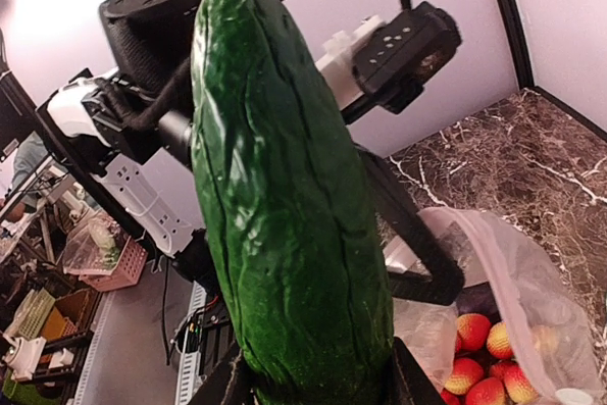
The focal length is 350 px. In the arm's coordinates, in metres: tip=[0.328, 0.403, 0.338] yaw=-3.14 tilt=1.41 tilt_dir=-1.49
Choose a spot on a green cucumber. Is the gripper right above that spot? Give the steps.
Green cucumber: pixel (284, 195)
Spot straight below the gripper: (318, 353)
Error right in the picture: about 0.019 m (measured in the arm's xy plane; from this camera angle, the point appears left of the landing spot)
Error up in the picture: about 0.004 m
Picture right, in the arm's axes = (cos(yaw), sin(yaw)) = (cos(-3.14), sin(-3.14)) = (-1.000, -0.002)
Picture up, in the arm's axes = (-sin(yaw), cos(yaw)) = (0.002, -1.000)
Move = error right * picture right + error up * picture up = 0.019 * (-1.000, -0.002) + 0.004 * (0.002, -1.000) = (-0.019, -0.004) m
Target = tip + move = (0.328, 0.403) + (-0.019, -0.004) = (0.309, 0.399) m
Length of the move = sqrt((-0.019)^2 + (-0.004)^2) = 0.019 m
Lined up (within 0.02 m)? 0.019 < 0.02, so yes
